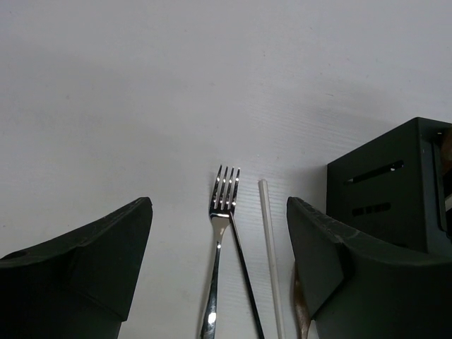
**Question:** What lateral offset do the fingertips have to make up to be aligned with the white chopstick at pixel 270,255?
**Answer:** Should be 0.049 meters to the right.

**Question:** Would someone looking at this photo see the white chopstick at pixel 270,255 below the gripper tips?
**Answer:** Yes.

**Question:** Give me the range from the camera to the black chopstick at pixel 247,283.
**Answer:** I'd estimate 0.271 meters.

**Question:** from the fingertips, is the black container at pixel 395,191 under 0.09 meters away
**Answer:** no

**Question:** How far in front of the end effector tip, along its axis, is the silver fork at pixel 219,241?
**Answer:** Roughly 0.040 meters ahead of the tips.

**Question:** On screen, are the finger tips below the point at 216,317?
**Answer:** No.

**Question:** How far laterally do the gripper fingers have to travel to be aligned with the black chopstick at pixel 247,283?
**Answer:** 0.025 meters to the right.

